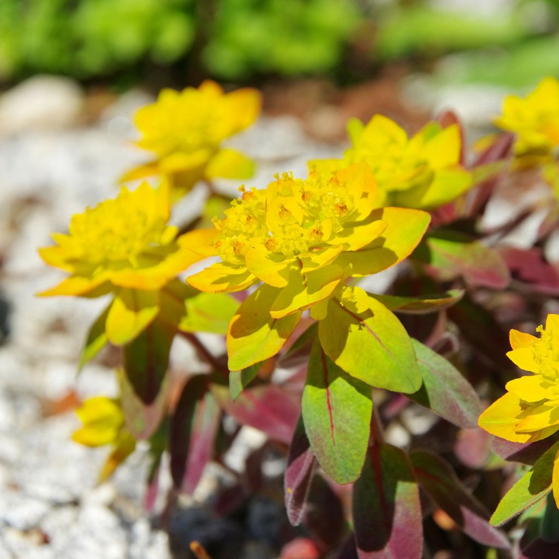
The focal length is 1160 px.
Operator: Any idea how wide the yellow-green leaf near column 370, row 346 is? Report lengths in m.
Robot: 0.017 metres.
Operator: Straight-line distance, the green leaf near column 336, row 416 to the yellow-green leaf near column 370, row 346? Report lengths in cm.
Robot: 1.8 centimetres.
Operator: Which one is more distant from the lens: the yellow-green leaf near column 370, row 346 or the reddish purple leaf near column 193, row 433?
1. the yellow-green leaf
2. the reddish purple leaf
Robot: 2
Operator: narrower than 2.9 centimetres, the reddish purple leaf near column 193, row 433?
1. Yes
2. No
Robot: 1
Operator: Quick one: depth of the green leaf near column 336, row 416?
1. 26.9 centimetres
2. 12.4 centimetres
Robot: 1
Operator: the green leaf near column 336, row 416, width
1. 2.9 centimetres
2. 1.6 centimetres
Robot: 2
